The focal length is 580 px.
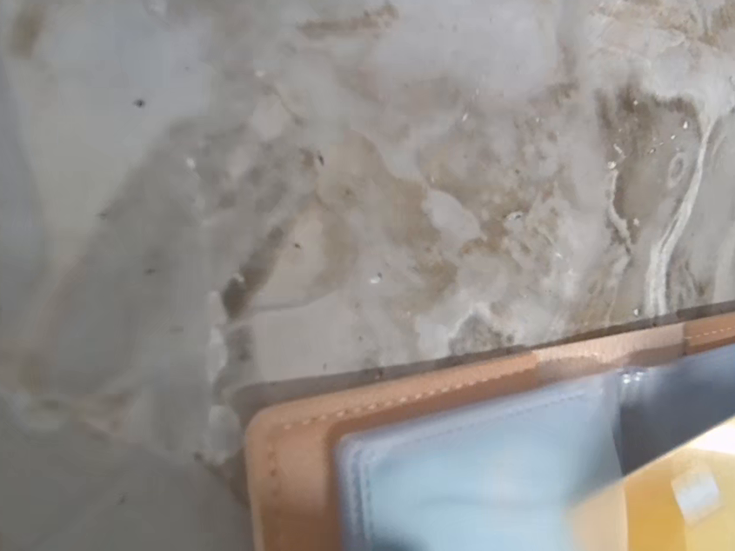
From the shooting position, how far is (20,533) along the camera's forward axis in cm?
8.6

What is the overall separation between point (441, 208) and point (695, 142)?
0.07 m

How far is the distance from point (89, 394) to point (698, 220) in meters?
0.13

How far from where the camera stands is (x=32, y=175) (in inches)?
3.42

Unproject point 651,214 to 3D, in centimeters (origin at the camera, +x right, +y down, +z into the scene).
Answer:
(6.7, -1.3, 13.1)

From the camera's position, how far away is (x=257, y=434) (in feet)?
0.31

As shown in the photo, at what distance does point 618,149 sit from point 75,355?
0.366ft

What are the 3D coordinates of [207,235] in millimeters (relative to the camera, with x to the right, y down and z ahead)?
(-24, -5, 95)

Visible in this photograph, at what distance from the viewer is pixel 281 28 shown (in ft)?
0.33

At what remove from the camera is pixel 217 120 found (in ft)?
0.31

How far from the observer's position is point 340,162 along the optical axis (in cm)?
10.3

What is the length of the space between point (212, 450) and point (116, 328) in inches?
0.89

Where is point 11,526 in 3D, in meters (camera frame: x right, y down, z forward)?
(-0.048, 0.032, 0.086)

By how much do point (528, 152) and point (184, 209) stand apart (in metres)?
0.07

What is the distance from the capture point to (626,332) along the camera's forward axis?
0.413ft

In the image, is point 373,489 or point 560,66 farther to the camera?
point 560,66

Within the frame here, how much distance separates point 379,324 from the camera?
10.6 centimetres

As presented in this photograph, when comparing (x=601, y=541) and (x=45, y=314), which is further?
(x=601, y=541)

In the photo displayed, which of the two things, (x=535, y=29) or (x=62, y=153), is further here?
(x=535, y=29)

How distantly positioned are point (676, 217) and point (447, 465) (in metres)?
0.08

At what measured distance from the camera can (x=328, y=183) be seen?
4.03 inches
